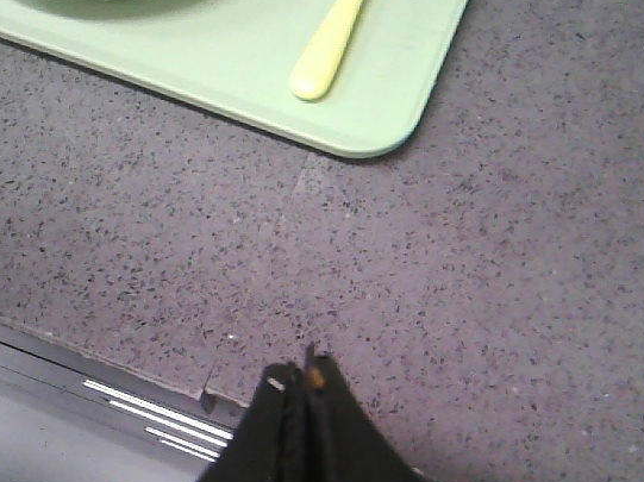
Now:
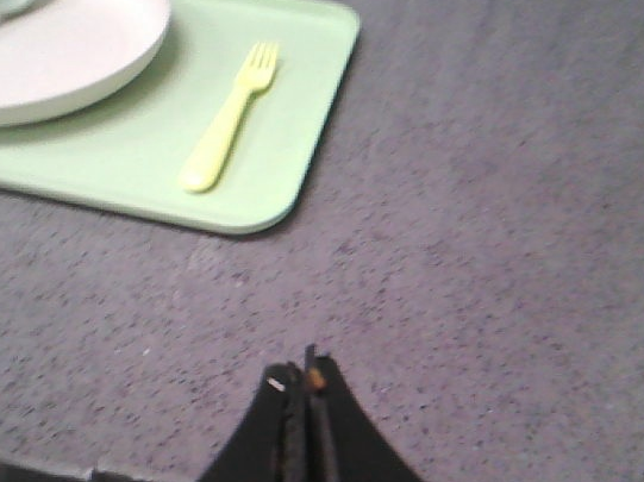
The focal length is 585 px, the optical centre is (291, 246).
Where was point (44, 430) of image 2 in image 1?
[156, 345]
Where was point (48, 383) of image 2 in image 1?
[158, 298]
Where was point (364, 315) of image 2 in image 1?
[482, 269]
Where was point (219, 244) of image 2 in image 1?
[330, 164]
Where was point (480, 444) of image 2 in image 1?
[590, 429]
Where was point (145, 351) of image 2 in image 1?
[252, 277]
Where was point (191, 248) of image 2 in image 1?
[299, 165]
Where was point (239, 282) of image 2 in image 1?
[349, 213]
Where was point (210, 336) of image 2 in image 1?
[316, 270]
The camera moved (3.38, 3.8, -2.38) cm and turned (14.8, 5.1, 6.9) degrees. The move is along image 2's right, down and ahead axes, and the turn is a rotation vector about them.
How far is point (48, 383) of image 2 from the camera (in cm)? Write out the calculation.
Match in image 1: (158, 298)
Lens distortion: small
Corrected for the turn = (158, 298) rotated by (-14.8, -5.1, -6.9) degrees = (109, 482)
Disparity in y = 482 - 383 = 99 px
Pixels from centre = 482 - 246 = 236 px
Depth = (focal length × move down - pixels from centre × move ahead) / disparity = (585 × 3.8 - 236 × (-2.38)) / 99 = (2223 - (-561.68)) / 99 = 2784.68 / 99 = 28.1 cm
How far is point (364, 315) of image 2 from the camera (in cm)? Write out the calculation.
Match in image 1: (482, 269)
Lens distortion: small
Corrected for the turn = (482, 269) rotated by (-14.8, -5.1, -6.9) degrees = (443, 402)
Disparity in y = 402 - 315 = 87 px
Pixels from centre = 402 - 246 = 156 px
Depth = (focal length × move down - pixels from centre × move ahead) / disparity = (585 × 3.8 - 156 × (-2.38)) / 87 = (2223 - (-371.28)) / 87 = 2594.28 / 87 = 29.8 cm
